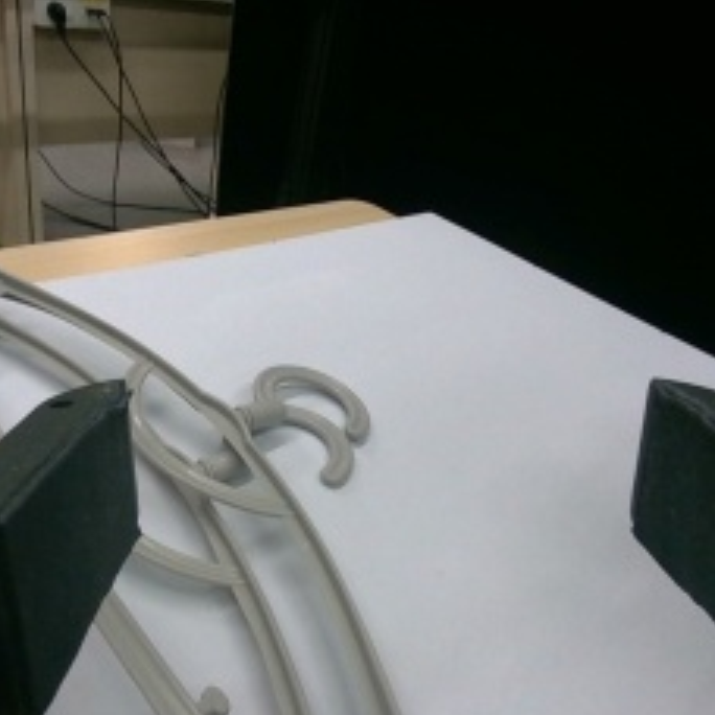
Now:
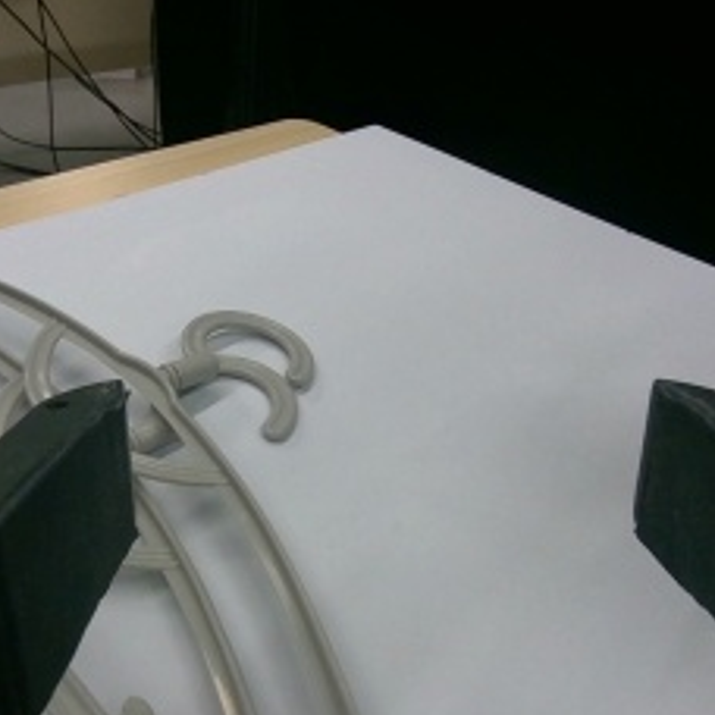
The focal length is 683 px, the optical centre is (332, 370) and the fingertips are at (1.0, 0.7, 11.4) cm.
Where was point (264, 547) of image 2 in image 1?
[322, 573]
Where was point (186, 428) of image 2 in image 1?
[257, 463]
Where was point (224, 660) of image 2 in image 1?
[285, 671]
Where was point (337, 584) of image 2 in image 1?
[388, 616]
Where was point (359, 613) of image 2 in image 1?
[406, 641]
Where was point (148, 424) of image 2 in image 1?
[224, 457]
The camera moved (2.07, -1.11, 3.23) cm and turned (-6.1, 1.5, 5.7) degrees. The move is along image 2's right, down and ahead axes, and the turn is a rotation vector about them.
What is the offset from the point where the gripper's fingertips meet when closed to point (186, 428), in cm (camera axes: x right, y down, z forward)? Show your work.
In image 1: (257, 463)
Lens distortion: small
Corrected for the turn = (257, 463) rotated by (6.1, -1.5, -5.7) degrees = (246, 398)
Disparity in x = 246 - 186 = 60 px
Pixels from centre = 246 - 332 = -86 px
Depth = (focal length × move right - pixels from centre × move ahead) / disparity = (683 × 2.07 - (-86) × 3.23) / 60 = (1413.81 - (-277.78)) / 60 = 1691.59 / 60 = 28.2 cm
Right of the camera = (x - centre x) × depth / focal length = (186 - 332) × 28.2 / 683 = -6.0 cm
Down from the camera = (y - centre y) × depth / focal length = (428 - 370) × 28.2 / 683 = 2.4 cm
From the fingertips = (right, down, depth) - fingertips = (-6.0, 2.4, 28.2) - (1.0, 0.7, 11.4) = (-7.0, 1.7, 16.8) cm
Between the fingers? no
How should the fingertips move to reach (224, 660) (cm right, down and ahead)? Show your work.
In image 1: (285, 671)
Lens distortion: small
Corrected for the turn = (285, 671) rotated by (6.1, -1.5, -5.7) degrees = (295, 592)
Disparity in x = 295 - 224 = 71 px
Pixels from centre = 295 - 332 = -37 px
Depth = (focal length × move right - pixels from centre × move ahead) / disparity = (683 × 2.07 - (-37) × 3.23) / 71 = (1413.81 - (-119.51)) / 71 = 1533.32 / 71 = 21.6 cm
Right of the camera = (x - centre x) × depth / focal length = (224 - 332) × 21.6 / 683 = -3.4 cm
Down from the camera = (y - centre y) × depth / focal length = (660 - 370) × 21.6 / 683 = 9.2 cm
From the fingertips = (right, down, depth) - fingertips = (-3.4, 9.2, 21.6) - (1.0, 0.7, 11.4) = (-4.4, 8.5, 10.2) cm
Between the fingers? no
